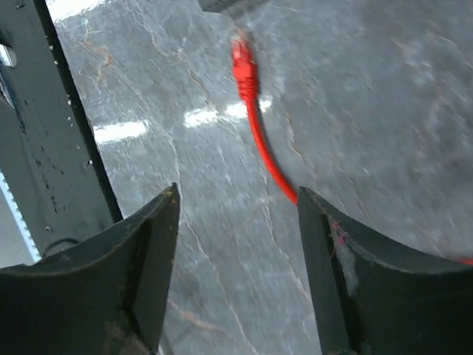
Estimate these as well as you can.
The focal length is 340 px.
<question>How far forward of the tool tip is the plug located at (243, 68), along the tool axis (millimeters)? Roughly is fine. Digits only.</question>
<answer>96</answer>
<question>Estimate how far the plug located at (243, 68) sits to the left or right of the gripper tips. Use millimeters. Roughly is fine. Digits only. Positive means right.</question>
<answer>3</answer>
